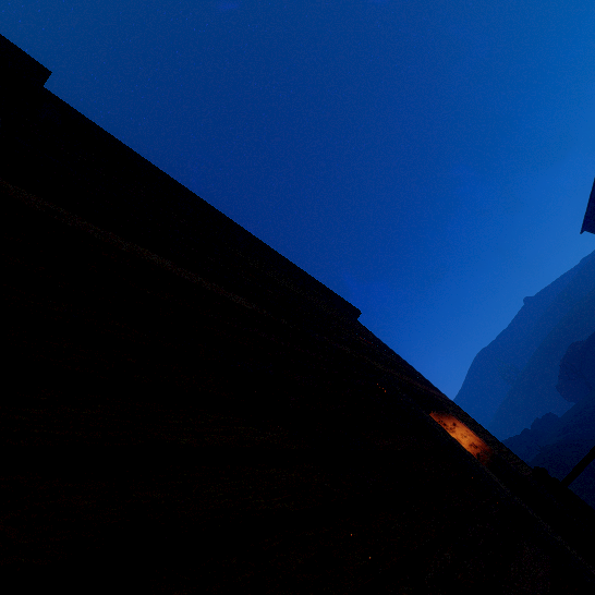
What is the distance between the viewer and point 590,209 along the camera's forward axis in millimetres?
23438

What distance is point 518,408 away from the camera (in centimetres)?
7295

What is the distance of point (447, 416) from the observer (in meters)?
4.39

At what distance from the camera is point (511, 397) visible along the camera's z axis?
75.9 meters

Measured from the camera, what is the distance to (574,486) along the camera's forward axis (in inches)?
906

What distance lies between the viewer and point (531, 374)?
7127 cm

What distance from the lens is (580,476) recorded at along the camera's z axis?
78.0 ft

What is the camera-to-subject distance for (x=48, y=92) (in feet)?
12.6
